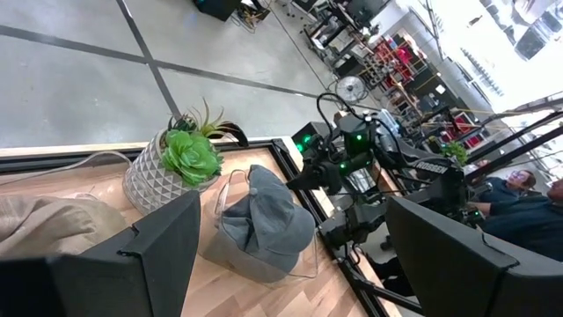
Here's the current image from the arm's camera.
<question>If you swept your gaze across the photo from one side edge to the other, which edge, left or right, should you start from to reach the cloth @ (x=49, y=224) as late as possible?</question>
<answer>right</answer>
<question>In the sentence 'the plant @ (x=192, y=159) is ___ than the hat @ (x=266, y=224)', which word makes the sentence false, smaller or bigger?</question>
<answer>bigger</answer>
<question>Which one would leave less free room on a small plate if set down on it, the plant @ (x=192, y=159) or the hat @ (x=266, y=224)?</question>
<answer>the hat</answer>
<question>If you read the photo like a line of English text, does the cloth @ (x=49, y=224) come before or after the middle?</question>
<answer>before</answer>
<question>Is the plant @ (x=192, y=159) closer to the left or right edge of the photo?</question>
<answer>left</answer>
